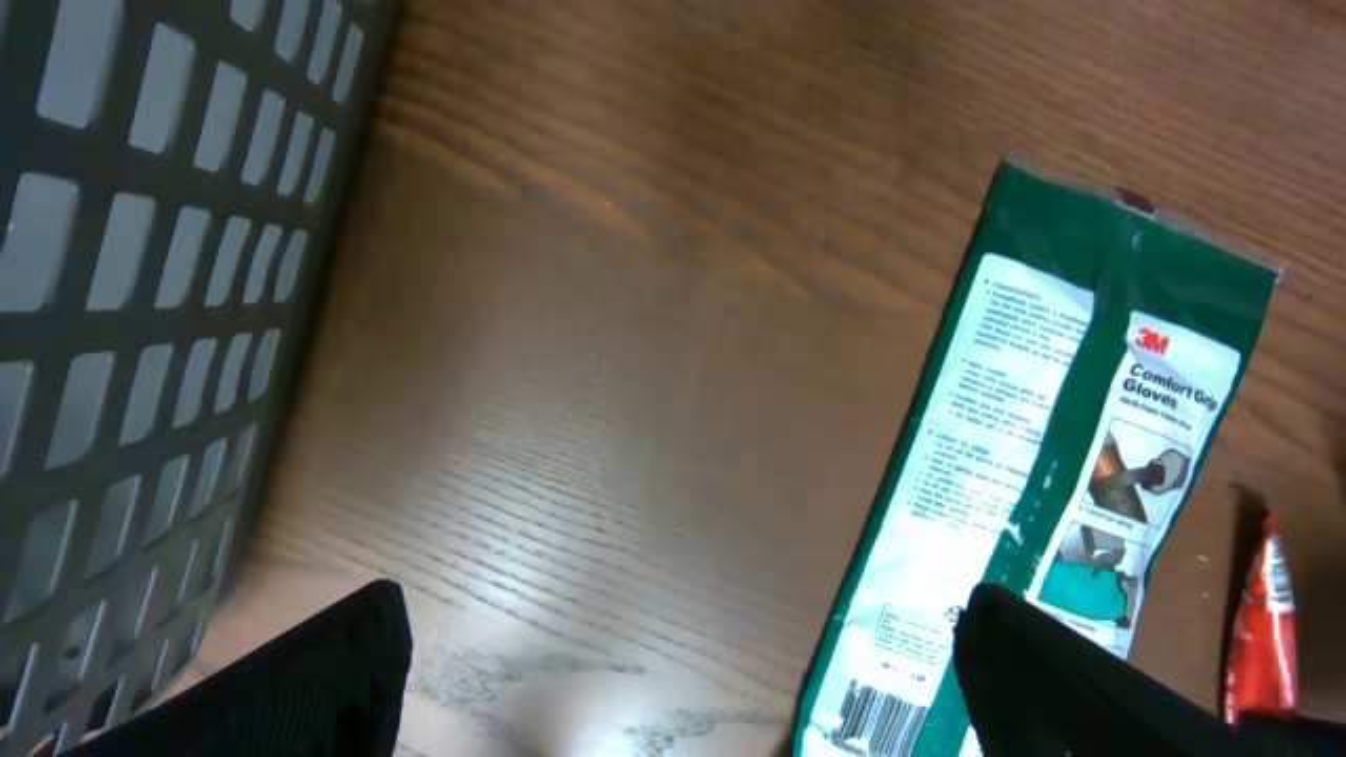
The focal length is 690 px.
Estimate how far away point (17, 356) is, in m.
0.129
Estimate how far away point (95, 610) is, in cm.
18.3
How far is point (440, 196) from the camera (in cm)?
28.7
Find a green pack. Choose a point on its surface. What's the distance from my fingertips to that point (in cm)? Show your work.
Where the fingertips would meet: at (671, 620), depth ≈ 9.5 cm
Green pack: at (1052, 484), depth ≈ 29.2 cm
Forward = object depth - fingertip depth = 29.2 - 9.5 = 19.7 cm
Right of the fingertips ≈ 16.2 cm
Down from the fingertips ≈ 1.2 cm
Straight-line distance = √(forward² + right² + down²) = √(19.7² + 16.2² + 1.2²) = 25.5 cm
